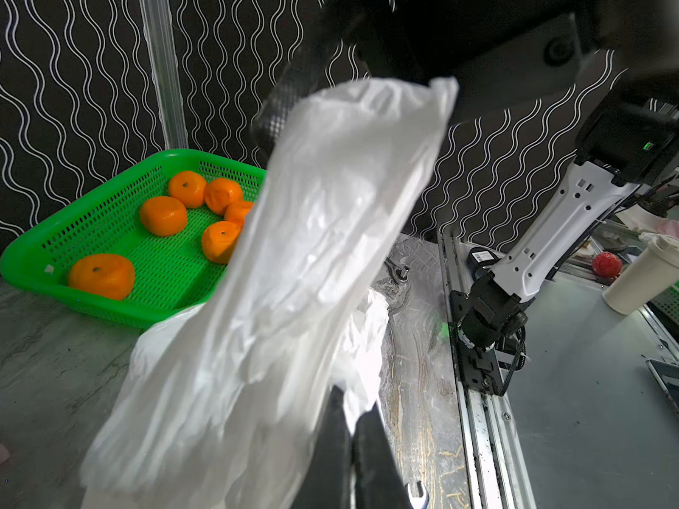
[INFO] farther of the spot at pixel (464,375) and the spot at pixel (171,196): spot at pixel (171,196)
[INFO] depth at the spot at pixel (108,116) (centimeters): 58.6
[INFO] the spot at pixel (119,242) depth (from camera) (centimeters): 52.7
[INFO] nearer of the spot at pixel (429,349) and the spot at pixel (115,363): spot at pixel (115,363)
[INFO] estimated depth of the spot at pixel (152,272) (centimeters): 50.9
